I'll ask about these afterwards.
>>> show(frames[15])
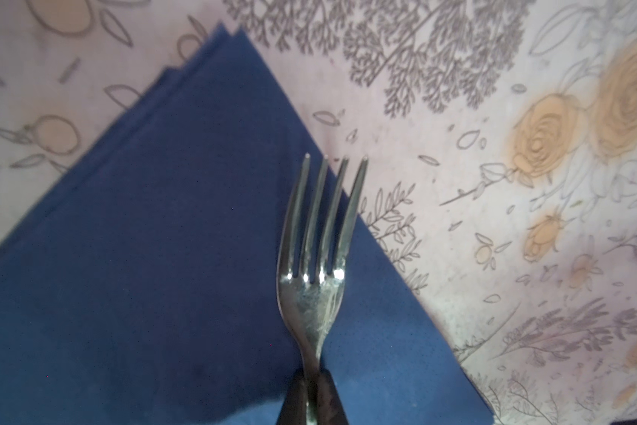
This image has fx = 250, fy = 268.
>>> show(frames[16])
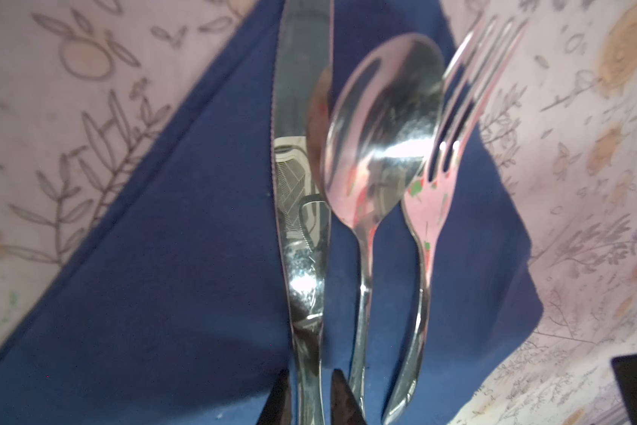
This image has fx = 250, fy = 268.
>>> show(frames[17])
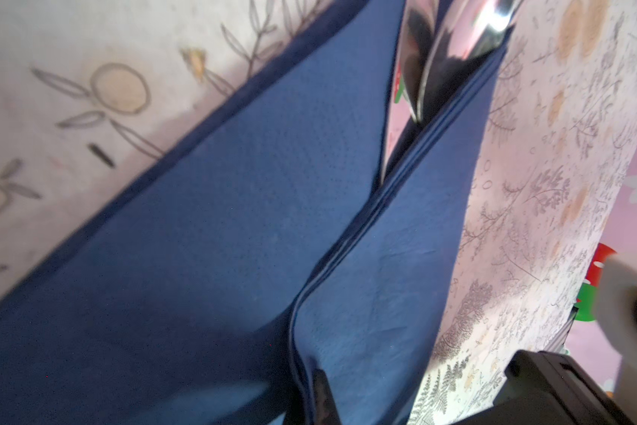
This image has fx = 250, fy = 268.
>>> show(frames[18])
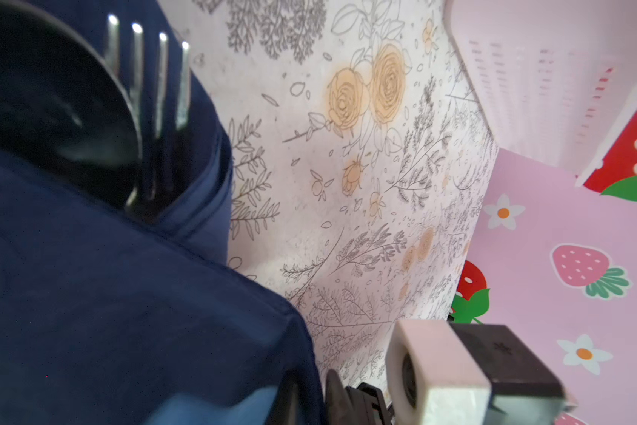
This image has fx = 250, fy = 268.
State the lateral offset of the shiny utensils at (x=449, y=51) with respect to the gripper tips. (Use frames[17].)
4.6 cm to the right, approximately.
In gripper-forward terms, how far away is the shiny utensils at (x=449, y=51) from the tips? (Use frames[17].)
Around 3.7 cm forward.
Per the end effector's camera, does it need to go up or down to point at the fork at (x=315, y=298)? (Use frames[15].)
Head up to aim at the fork at (x=315, y=298).
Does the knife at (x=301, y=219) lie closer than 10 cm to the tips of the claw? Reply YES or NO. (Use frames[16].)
YES.
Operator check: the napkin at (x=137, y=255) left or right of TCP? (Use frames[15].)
left
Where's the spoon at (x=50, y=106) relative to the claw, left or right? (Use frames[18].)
Left, no doubt.
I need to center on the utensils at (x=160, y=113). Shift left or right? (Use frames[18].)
I'd say left.
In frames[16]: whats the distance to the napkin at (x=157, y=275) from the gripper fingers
About 6.4 cm.
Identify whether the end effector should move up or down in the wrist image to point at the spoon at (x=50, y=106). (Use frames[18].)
Needs to go up.
